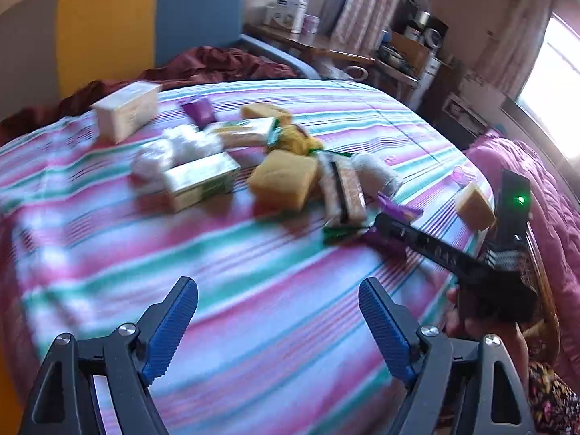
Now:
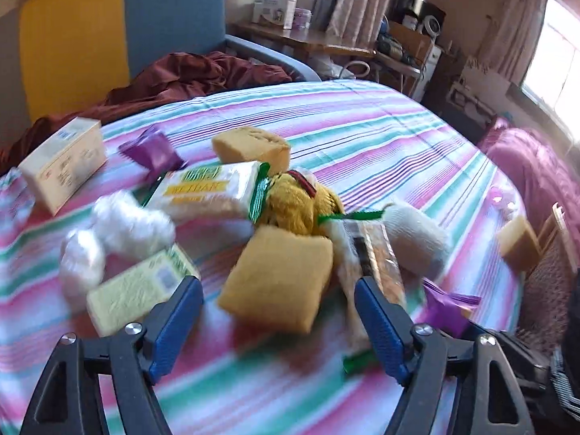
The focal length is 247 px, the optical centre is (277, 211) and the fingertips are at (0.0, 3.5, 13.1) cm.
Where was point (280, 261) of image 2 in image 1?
[285, 165]
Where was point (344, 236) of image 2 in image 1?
[324, 160]
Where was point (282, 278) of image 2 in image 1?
[286, 172]
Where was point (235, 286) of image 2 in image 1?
[259, 173]
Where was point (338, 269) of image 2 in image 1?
[320, 179]
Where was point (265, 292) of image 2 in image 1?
[277, 176]
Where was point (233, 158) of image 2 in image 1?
[256, 116]
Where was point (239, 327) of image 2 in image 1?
[256, 206]
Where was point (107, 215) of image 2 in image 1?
[174, 136]
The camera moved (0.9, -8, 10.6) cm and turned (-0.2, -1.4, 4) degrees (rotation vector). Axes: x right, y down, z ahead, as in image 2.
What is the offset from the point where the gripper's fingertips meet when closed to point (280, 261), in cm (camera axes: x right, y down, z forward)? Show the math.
In image 1: (285, 165)
Lens distortion: small
With the camera's turn undone = (285, 165) rotated by (0.2, 1.4, -4) degrees = (288, 163)
Parallax in y = 163 - 261 = -98 px
Pixels from centre = 163 - 211 = -48 px
Depth = (focal length * move down - pixels from centre * move ahead) / parallax = (247 * (-8) - (-48) * 10.6) / (-98) = (-1976 - (-508.8)) / (-98) = -1467.2 / (-98) = 15.0 cm
Right of the camera = (x - centre x) * depth / focal length = (280 - 277) * 15.0 / 247 = 0.2 cm
Down from the camera = (y - centre y) * depth / focal length = (261 - 211) * 15.0 / 247 = 3.0 cm
Offset = (right, down, depth) - fingertips = (0.2, 3.0, 15.0) - (0.0, 3.5, 13.1) = (0.2, -0.5, 1.9) cm
Is that point where the fingertips would close? no
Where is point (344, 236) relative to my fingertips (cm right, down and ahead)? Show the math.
In image 1: (324, 160)
Lens distortion: small
With the camera's turn undone = (324, 160) rotated by (0.2, 1.4, -4) degrees = (327, 155)
Parallax in y = 155 - 236 = -81 px
Pixels from centre = 155 - 211 = -56 px
Depth = (focal length * move down - pixels from centre * move ahead) / parallax = (247 * (-8) - (-56) * 10.6) / (-81) = (-1976 - (-593.6)) / (-81) = -1382.4 / (-81) = 17.1 cm
Right of the camera = (x - centre x) * depth / focal length = (344 - 277) * 17.1 / 247 = 4.6 cm
Down from the camera = (y - centre y) * depth / focal length = (236 - 211) * 17.1 / 247 = 1.7 cm
Offset = (right, down, depth) - fingertips = (4.6, 1.7, 17.1) - (0.0, 3.5, 13.1) = (4.6, -1.8, 4.0) cm
Is that point where the fingertips would close? no
